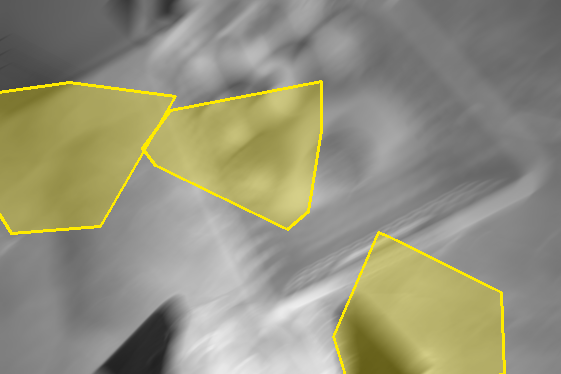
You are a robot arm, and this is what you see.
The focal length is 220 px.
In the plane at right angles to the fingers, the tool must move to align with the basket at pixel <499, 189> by 16 centimeters to the right and 3 centimeters up.
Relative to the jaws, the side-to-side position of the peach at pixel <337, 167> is 7 centimeters to the right.
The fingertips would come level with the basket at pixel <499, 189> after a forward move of 7 centimeters.
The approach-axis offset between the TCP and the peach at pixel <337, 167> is 12 centimeters.
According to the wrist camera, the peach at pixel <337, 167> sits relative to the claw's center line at 2 centimeters up.
